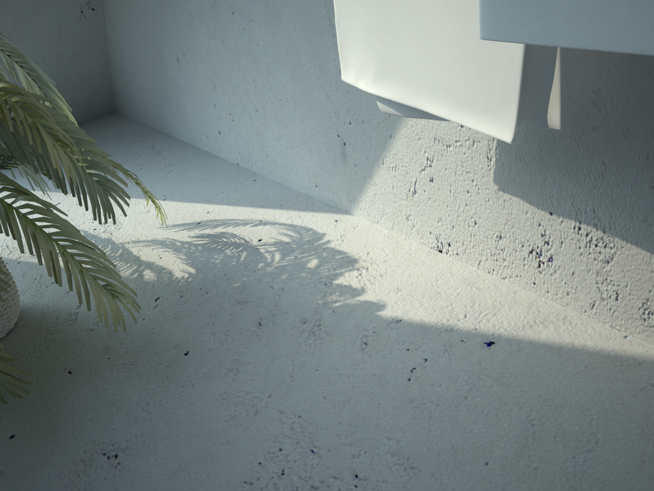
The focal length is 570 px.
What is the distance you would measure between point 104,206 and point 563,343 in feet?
3.45

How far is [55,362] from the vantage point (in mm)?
1370

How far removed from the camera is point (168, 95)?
238cm

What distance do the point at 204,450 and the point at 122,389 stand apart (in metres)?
0.29

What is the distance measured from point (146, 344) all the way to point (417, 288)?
668 mm

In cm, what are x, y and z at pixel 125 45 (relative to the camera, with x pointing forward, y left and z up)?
(249, 89, 88)

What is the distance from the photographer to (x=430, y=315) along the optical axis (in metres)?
1.28

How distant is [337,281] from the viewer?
57.0 inches

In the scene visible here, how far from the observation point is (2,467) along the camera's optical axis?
3.69 feet

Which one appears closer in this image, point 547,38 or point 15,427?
point 547,38

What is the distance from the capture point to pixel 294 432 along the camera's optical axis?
108cm

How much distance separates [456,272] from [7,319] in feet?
3.78

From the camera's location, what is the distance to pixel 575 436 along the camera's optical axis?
38.1 inches

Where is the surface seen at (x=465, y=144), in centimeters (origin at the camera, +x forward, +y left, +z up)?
(123, -30, 22)

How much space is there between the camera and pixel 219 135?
2179 mm

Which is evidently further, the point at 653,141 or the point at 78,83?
the point at 78,83

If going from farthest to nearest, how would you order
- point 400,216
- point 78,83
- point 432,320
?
point 78,83 → point 400,216 → point 432,320

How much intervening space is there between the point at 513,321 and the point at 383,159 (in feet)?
1.74

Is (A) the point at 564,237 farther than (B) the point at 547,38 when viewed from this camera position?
Yes

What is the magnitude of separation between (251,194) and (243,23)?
1.80 feet

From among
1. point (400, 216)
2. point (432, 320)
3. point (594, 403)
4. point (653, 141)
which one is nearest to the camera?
point (653, 141)

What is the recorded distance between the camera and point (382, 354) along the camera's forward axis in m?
1.21

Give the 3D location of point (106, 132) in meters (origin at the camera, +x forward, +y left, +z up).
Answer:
(2.77, 1.08, 0.56)
